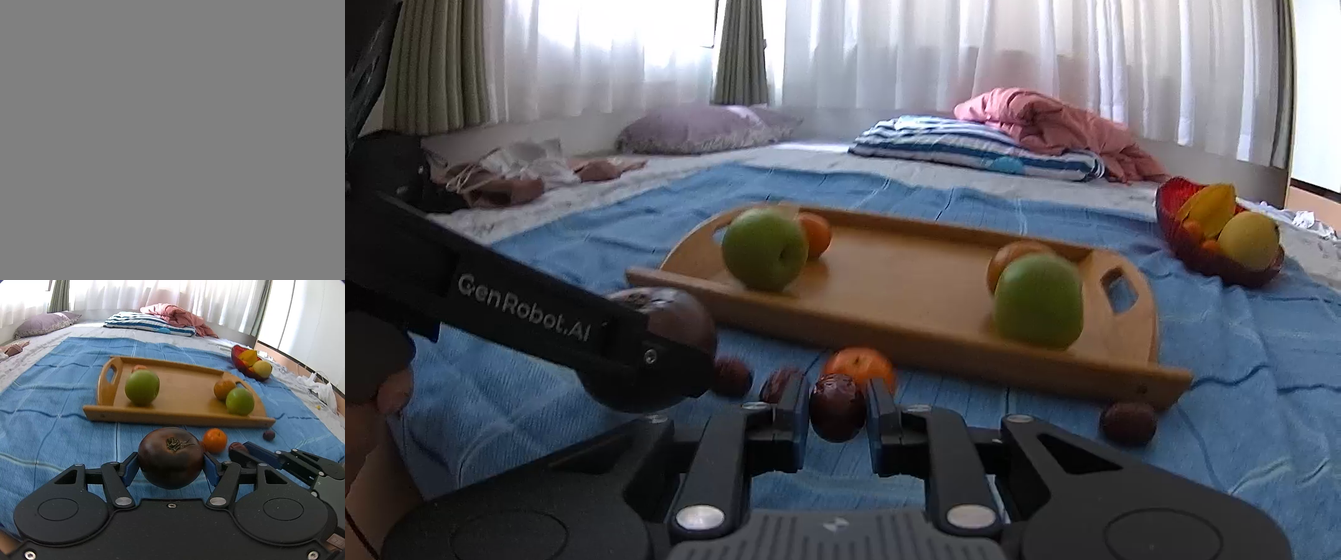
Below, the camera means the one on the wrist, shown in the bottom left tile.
**Question:** For my lab report, what is the width of the dark purple tomato seen at (170, 458)? Round it.
**Answer:** That'd be about 6cm.

**Question:** Depth of the blue blanket seen at (54, 409) from the viewer? Round it.
**Answer:** 23cm or so.

**Question:** From the camera, how far is the loose orange seen at (215, 440)? Round it.
**Answer:** It's roughly 22cm from the lens.

